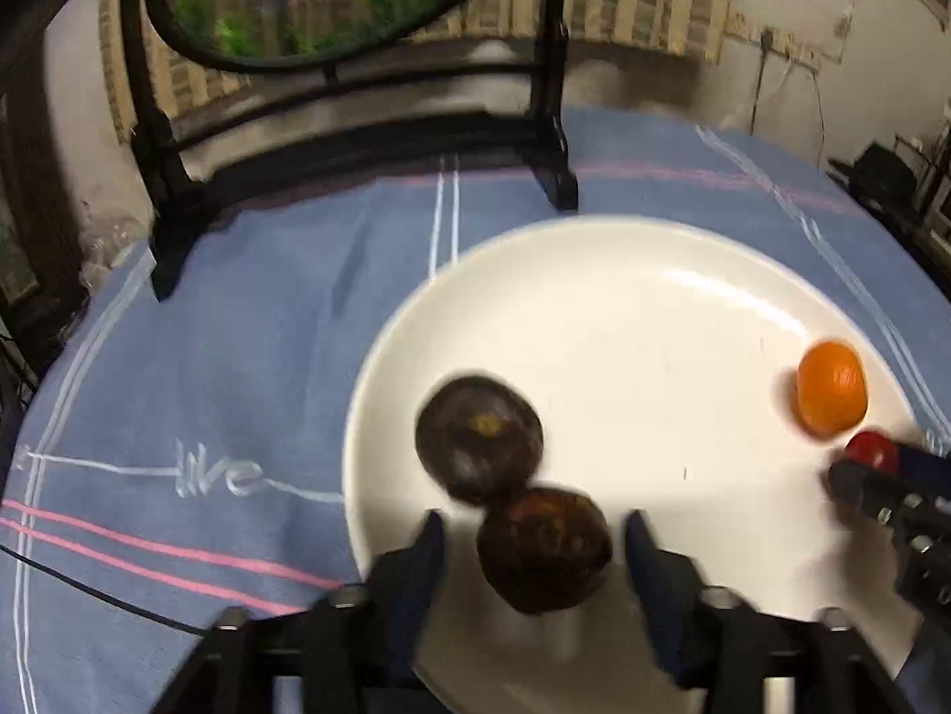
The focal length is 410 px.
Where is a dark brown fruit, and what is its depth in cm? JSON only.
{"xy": [479, 440], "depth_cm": 13.2}
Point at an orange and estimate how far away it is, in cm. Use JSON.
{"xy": [831, 387], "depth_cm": 14.6}
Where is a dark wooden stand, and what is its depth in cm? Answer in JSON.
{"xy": [553, 154], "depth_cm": 27.7}
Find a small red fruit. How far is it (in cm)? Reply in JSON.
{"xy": [873, 450], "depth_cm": 12.9}
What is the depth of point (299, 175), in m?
0.258
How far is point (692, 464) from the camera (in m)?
0.159
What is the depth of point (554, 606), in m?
0.113
